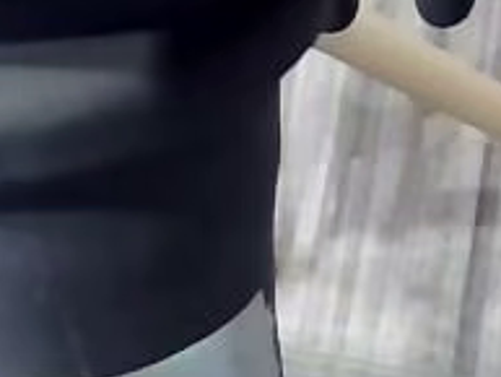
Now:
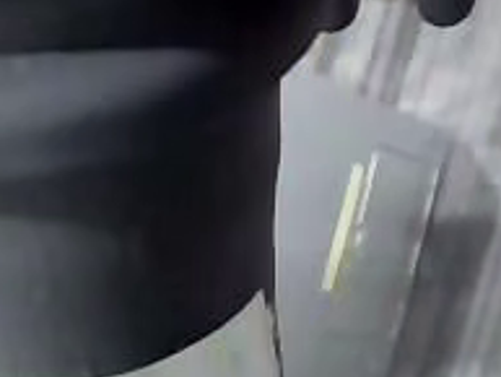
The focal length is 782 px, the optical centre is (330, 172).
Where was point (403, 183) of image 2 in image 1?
out of view
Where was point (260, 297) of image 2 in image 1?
on the gripper
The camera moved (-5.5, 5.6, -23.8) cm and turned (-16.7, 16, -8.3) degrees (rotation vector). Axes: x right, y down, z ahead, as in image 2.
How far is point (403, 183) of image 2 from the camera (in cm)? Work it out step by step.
Same point in image 1: out of view, so can't triangulate
Estimated depth ≈ 62.8 cm
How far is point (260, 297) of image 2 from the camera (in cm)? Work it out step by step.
Same point in image 1: it moves with the camera, so can't triangulate
Estimated depth ≈ 5.9 cm
